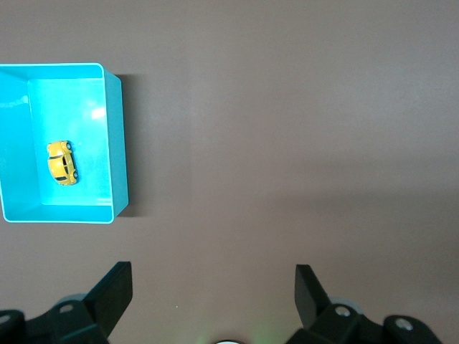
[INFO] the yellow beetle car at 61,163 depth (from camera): 62.9 centimeters
